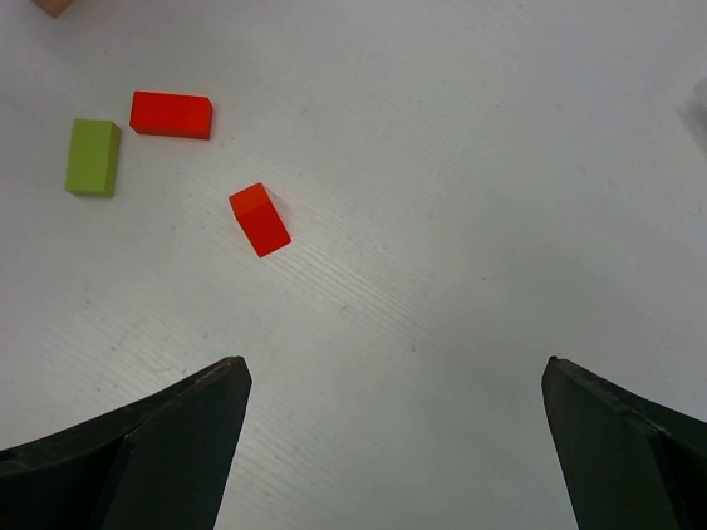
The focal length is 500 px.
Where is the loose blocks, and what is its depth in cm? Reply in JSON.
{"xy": [259, 217], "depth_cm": 31.9}
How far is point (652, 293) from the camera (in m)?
0.349
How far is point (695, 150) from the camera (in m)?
0.364
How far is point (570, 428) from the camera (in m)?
0.124
